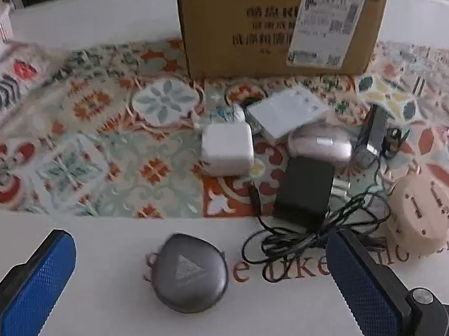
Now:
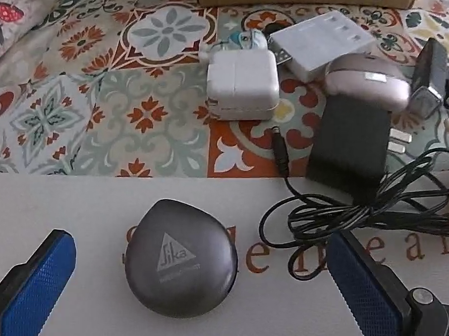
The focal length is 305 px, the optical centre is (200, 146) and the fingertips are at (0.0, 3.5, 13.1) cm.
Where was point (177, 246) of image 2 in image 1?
[189, 263]
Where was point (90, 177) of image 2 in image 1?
[114, 218]
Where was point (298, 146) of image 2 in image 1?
[267, 193]
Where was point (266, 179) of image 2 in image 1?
[245, 218]
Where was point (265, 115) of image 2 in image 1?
[244, 172]
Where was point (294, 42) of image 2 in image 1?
[265, 114]
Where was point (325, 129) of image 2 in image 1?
[287, 181]
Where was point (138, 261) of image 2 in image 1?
[160, 274]
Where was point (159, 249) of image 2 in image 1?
[176, 265]
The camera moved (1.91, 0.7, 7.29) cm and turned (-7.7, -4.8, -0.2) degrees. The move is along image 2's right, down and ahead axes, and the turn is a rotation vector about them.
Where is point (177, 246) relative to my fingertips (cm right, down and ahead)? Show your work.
Same point in image 1: (189, 263)
Lens distortion: small
Corrected for the turn = (189, 263) rotated by (7.7, 4.8, 0.2) degrees = (214, 218)
Shift in x = 214 − 177 = 37 px
Pixels from centre = 214 − 200 = 14 px
Depth = (focal length × move right − pixels from centre × move ahead) ÷ shift = (305 × 1.91 − 14 × 7.29) ÷ 37 = (582.55 − 102.06) ÷ 37 = 480.49 ÷ 37 = 13.0 cm
Right of the camera ≈ -1.1 cm
Down from the camera ≈ 4.5 cm
From the fingertips = (right, down, depth) − fingertips = (-1.1, 4.5, 13.0) − (0.0, 3.5, 13.1) = (-1.1, 1.0, -0.1) cm
Would the fingertips close on that exact spot? yes
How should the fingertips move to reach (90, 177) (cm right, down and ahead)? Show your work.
Same point in image 1: (114, 218)
Lens distortion: small
Corrected for the turn = (114, 218) rotated by (7.7, 4.8, 0.2) degrees = (142, 175)
Shift in x = 142 − 90 = 52 px
Pixels from centre = 142 − 200 = -58 px
Depth = (focal length × move right − pixels from centre × move ahead) ÷ shift = (305 × 1.91 − (-58) × 7.29) ÷ 52 = (582.55 − (-422.82)) ÷ 52 = 1005.37 ÷ 52 = 19.3 cm
Right of the camera ≈ -7.3 cm
Down from the camera ≈ 2.1 cm
From the fingertips = (right, down, depth) − fingertips = (-7.3, 2.1, 19.3) − (0.0, 3.5, 13.1) = (-7.3, -1.4, 6.2) cm
Would the fingertips close on that exact spot? no
